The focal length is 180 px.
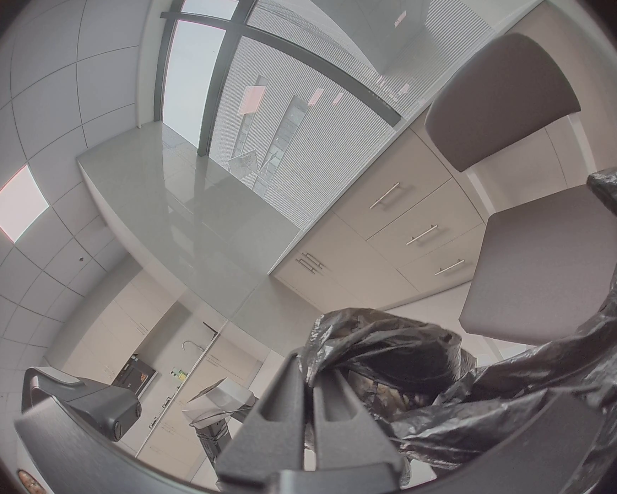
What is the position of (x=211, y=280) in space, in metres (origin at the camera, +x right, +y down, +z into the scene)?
(-0.649, 0.219, 1.132)

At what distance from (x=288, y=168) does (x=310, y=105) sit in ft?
1.62

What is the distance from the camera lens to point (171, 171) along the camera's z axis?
4.357 feet

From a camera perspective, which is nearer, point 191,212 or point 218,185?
point 191,212

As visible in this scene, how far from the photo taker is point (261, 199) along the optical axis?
1.69 meters

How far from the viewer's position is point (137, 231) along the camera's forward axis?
3.235 ft

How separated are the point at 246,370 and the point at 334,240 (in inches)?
93.31

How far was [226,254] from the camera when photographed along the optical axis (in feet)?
4.17

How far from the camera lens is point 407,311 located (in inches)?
40.05

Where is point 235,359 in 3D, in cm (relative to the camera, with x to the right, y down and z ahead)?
(-100.7, 154.8, 217.7)

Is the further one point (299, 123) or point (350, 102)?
point (299, 123)

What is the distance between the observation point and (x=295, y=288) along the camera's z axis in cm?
137.6

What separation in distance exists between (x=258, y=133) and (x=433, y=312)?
1649 mm

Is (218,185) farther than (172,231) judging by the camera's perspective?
Yes

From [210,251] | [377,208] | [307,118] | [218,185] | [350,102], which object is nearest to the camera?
[377,208]

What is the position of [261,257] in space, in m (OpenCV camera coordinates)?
(-0.366, 0.080, 1.407)

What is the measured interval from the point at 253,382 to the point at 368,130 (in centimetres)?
301.2

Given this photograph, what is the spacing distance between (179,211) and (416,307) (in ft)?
5.83

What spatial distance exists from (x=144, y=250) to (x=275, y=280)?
1.02 meters

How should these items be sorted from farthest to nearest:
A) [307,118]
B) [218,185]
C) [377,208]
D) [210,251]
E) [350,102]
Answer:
[218,185], [210,251], [307,118], [350,102], [377,208]

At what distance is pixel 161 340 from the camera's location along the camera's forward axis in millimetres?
2027

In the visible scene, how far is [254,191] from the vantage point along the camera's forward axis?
165.4 centimetres

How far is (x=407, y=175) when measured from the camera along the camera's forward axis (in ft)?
1.85
